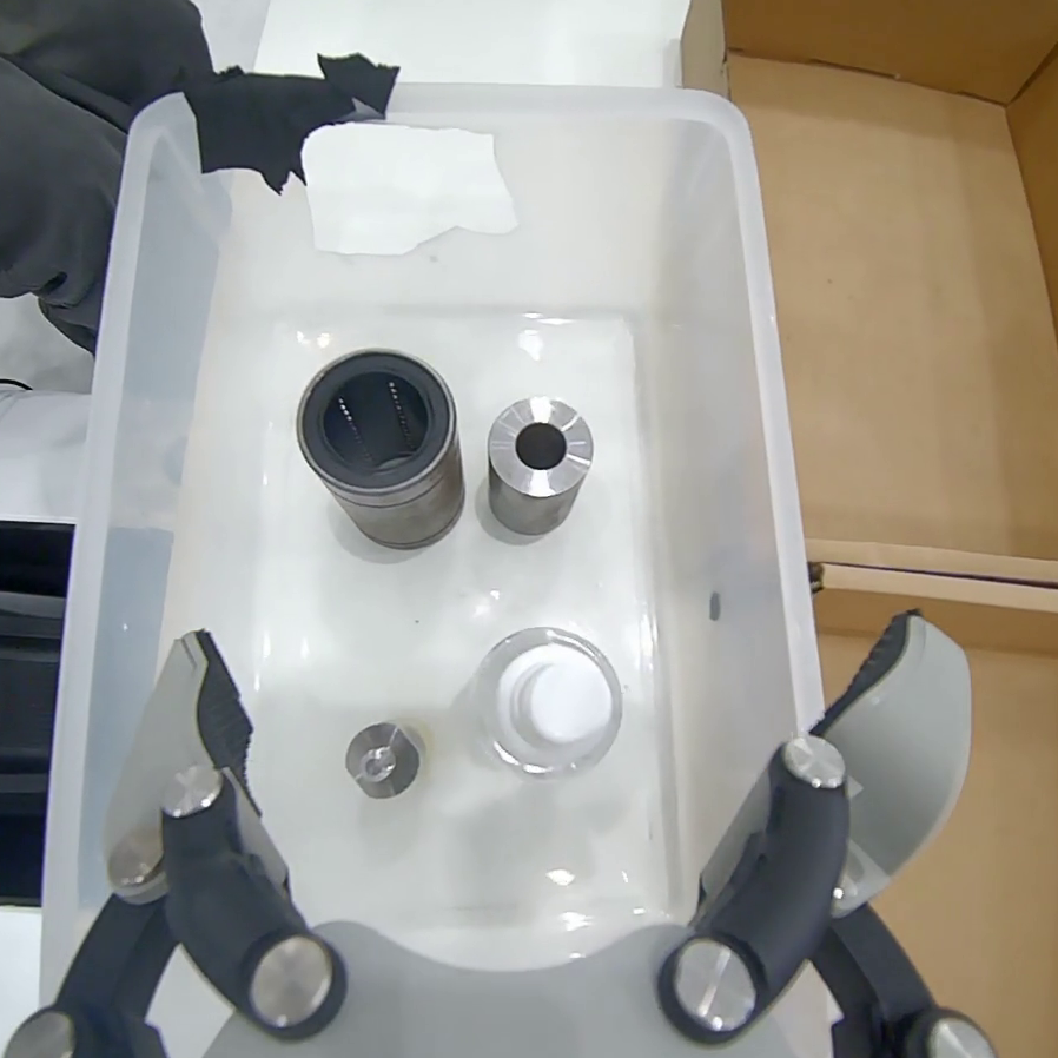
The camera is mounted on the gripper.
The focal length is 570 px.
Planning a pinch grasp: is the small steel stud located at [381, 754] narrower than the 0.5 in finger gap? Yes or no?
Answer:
no
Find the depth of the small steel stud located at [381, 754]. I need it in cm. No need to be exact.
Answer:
About 19 cm from the camera.
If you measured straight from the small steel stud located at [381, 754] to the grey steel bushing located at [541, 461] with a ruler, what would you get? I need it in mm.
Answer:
120 mm
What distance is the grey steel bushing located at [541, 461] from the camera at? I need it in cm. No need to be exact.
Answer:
About 21 cm from the camera.
